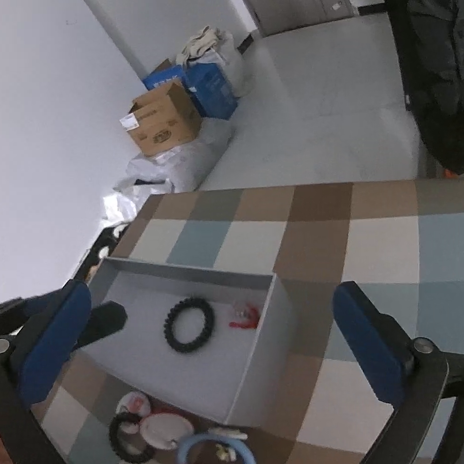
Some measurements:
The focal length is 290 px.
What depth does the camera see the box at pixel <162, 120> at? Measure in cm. 111.7 centimetres, roughly.
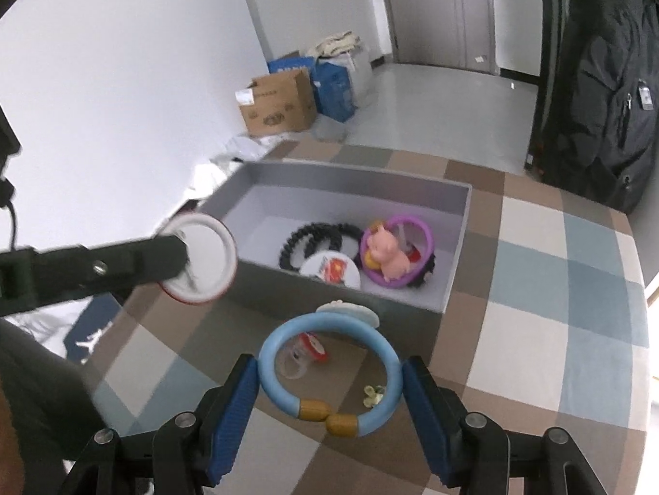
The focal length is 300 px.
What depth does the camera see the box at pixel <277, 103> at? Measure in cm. 95.3 centimetres, roughly.
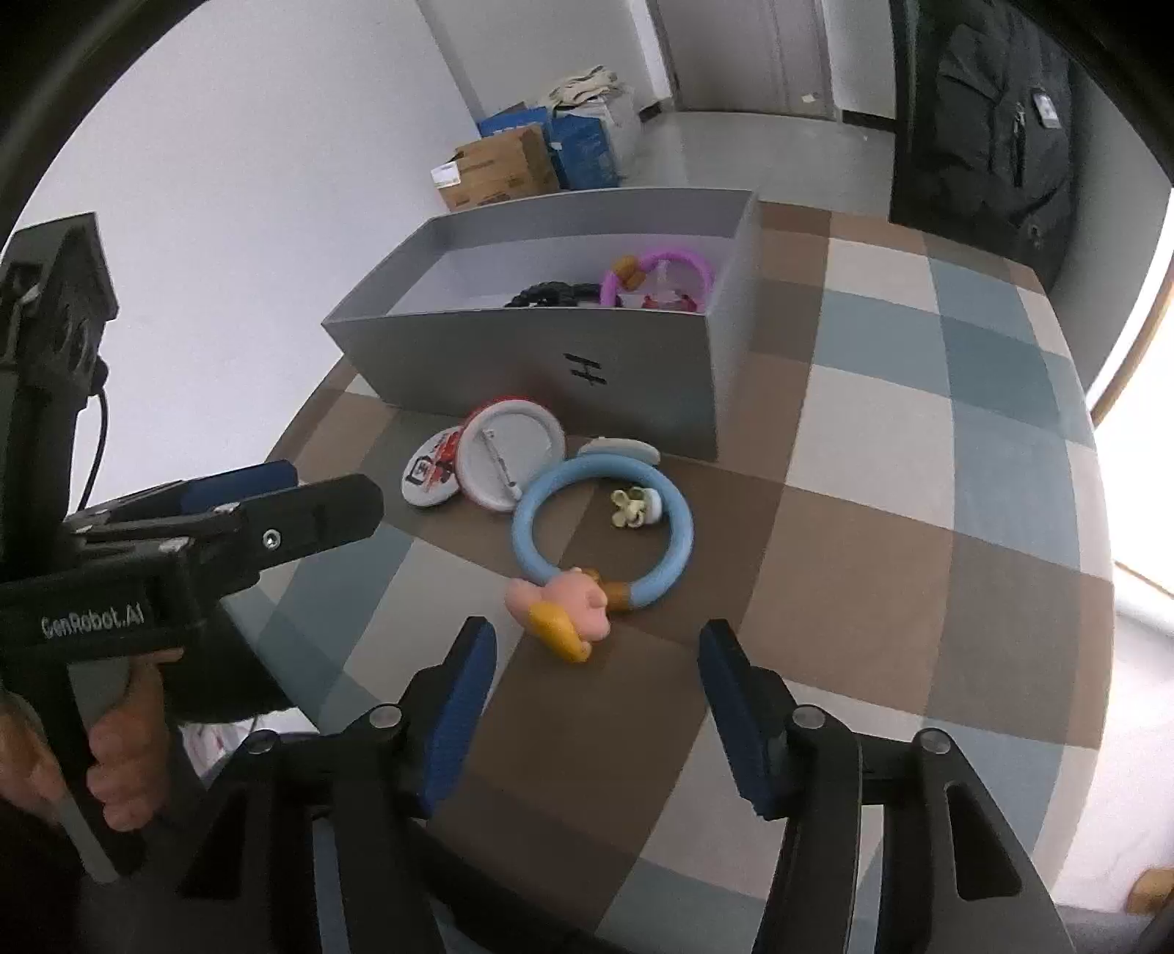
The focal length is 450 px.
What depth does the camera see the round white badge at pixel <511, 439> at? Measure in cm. 15.2 centimetres, roughly.
